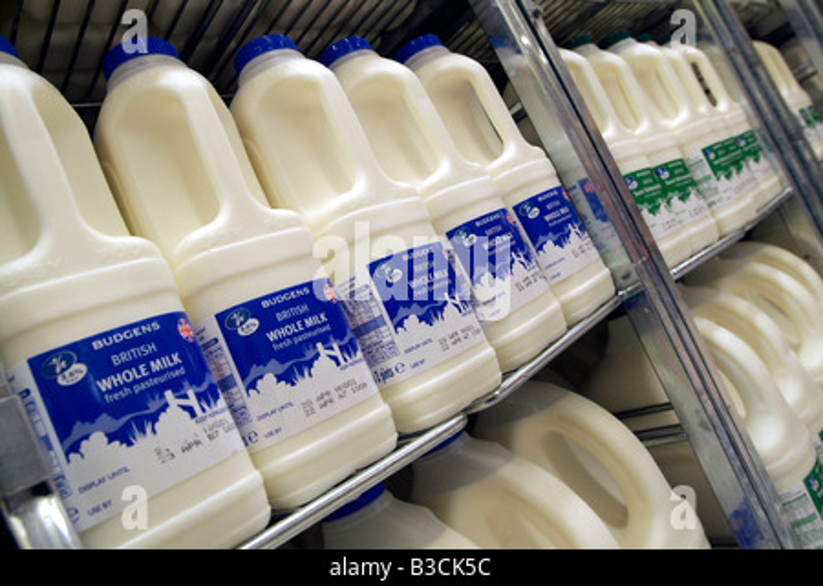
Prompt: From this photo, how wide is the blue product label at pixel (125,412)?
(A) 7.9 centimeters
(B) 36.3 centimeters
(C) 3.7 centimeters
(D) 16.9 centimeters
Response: (A) 7.9 centimeters

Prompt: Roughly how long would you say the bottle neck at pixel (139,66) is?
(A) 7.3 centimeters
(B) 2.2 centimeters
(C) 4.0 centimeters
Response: (C) 4.0 centimeters

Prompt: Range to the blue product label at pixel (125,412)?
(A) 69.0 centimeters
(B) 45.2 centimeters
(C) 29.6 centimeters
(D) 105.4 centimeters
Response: (C) 29.6 centimeters

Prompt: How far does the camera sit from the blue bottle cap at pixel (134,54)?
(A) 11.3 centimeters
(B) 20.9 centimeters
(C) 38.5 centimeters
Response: (C) 38.5 centimeters

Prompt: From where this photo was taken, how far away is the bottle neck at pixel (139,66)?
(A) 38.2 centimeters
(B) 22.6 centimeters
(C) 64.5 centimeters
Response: (A) 38.2 centimeters

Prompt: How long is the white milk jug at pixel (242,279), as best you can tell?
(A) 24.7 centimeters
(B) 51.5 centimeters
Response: (A) 24.7 centimeters

